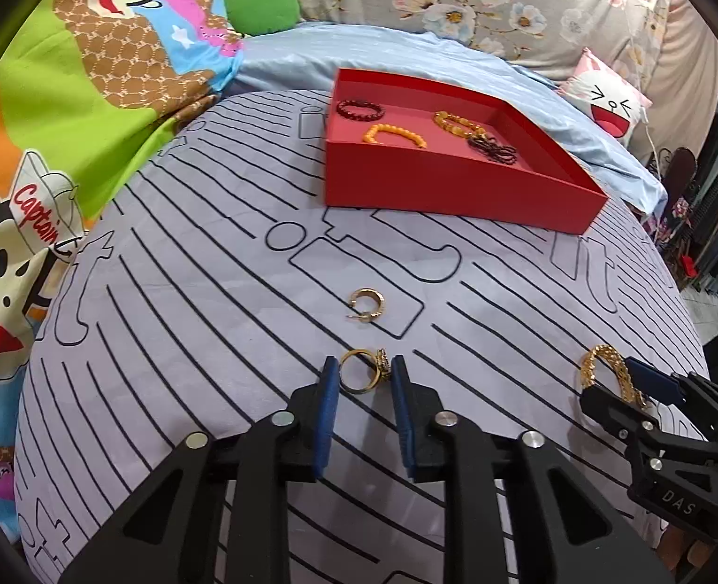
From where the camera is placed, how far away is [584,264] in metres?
0.193

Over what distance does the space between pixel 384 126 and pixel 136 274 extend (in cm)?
26.6

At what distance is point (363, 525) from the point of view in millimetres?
89

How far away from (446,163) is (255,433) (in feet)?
0.557

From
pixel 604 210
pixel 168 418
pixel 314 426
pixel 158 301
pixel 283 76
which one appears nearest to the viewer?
pixel 314 426

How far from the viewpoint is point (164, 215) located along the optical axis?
17.1 centimetres

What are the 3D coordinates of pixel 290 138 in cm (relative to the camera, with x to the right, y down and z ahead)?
(-6.7, -14.9, 24.6)

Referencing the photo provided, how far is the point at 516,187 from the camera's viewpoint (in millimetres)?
172

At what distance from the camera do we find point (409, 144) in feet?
0.850

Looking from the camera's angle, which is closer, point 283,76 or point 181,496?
point 181,496

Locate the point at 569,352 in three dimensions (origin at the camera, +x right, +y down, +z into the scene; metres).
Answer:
(0.133, 0.039, 0.145)

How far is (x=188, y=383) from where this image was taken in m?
0.114

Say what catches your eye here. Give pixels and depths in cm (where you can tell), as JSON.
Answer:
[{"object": "red tray", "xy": [457, 190], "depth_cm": 17.8}, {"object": "dark red bead bracelet", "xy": [361, 109]}, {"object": "cartoon blanket", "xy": [58, 125]}, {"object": "gold hoop earring", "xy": [368, 304]}, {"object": "gold ring", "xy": [361, 374]}]

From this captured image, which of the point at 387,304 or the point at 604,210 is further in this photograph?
the point at 604,210

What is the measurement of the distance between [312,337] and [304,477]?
0.256 ft

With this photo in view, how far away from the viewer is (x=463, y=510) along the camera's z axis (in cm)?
4.4

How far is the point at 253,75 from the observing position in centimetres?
37.6

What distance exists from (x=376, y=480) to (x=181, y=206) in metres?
0.212
